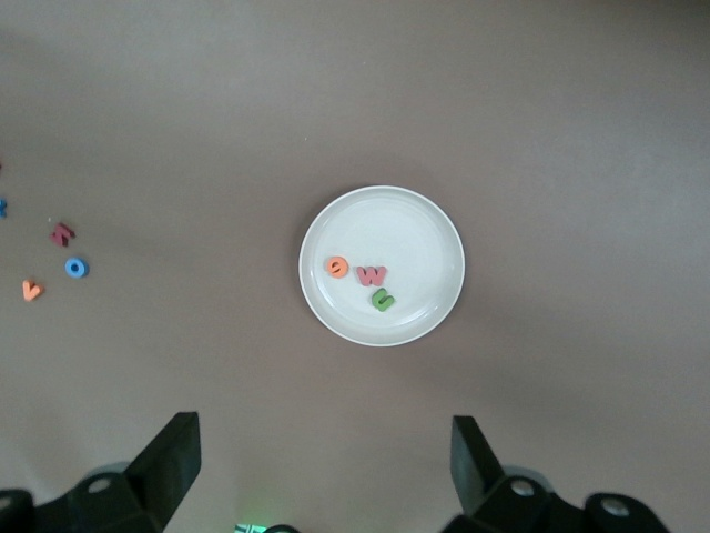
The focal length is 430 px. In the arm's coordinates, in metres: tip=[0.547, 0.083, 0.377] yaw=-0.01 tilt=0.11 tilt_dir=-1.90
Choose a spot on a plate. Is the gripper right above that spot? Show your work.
Plate: pixel (393, 228)
Going straight down, the gripper lands at: (356, 248)
Offset right in the picture ≈ 0.045 m
Offset up in the picture ≈ 0.025 m
Picture right, in the arm's axes = (cos(yaw), sin(yaw)) = (cos(-0.01), sin(-0.01)) = (1.000, -0.010)
Picture up, in the arm's axes = (-sin(yaw), cos(yaw)) = (0.010, 1.000)
Move = offset right × picture right + offset up × picture up = 0.045 × (1.000, -0.010) + 0.025 × (0.010, 1.000) = (0.045, 0.025) m
Goal = tip + move = (0.547, 0.083) + (0.045, 0.025) = (0.592, 0.108) m
Distance to move = √(0.045² + 0.025²) = 0.051 m
Lined up (within 0.02 m)? 0.051 ≥ 0.02, so no
